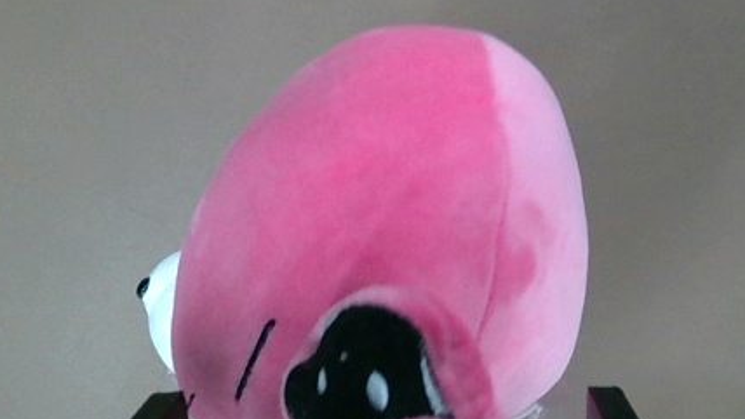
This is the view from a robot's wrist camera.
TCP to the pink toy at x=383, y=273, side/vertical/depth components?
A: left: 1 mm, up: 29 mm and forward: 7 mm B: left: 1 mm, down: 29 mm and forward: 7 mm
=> A
